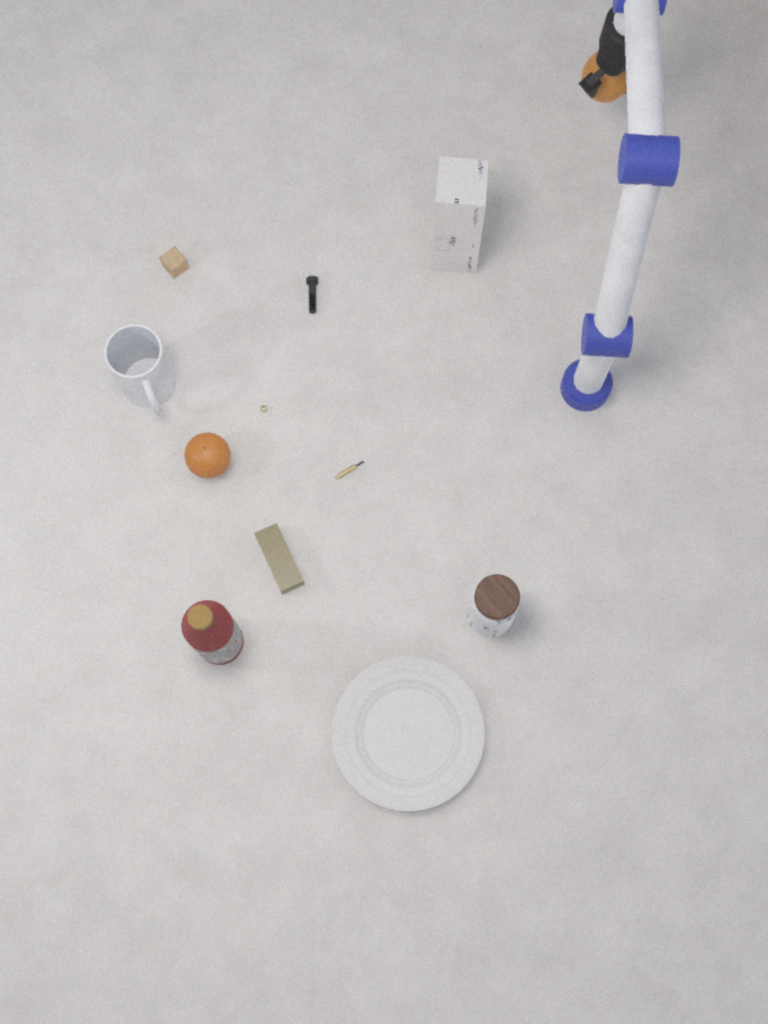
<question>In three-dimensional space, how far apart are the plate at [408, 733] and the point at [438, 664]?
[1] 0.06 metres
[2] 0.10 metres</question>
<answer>[2] 0.10 metres</answer>
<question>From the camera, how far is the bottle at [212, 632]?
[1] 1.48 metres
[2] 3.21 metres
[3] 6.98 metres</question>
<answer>[1] 1.48 metres</answer>
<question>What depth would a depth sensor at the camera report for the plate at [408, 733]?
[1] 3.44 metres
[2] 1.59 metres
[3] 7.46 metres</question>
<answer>[2] 1.59 metres</answer>
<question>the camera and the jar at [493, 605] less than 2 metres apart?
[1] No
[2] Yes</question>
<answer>[2] Yes</answer>
